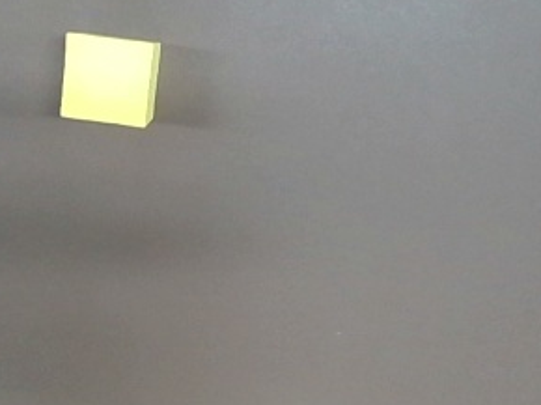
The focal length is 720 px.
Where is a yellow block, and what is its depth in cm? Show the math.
Position in the image: (109, 86)
Edge pixels: (63, 75), (156, 85)
Size in pixels = sqrt((156 - 63)**2 + (85 - 75)**2) = 94 px
True size ~ 6.6 cm
Distance = focal length * true size / size in pixels = 720 * 6.6 / 94 = 50.6 cm
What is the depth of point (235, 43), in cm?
56.5
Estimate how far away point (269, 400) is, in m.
0.644
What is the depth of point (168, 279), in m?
0.614
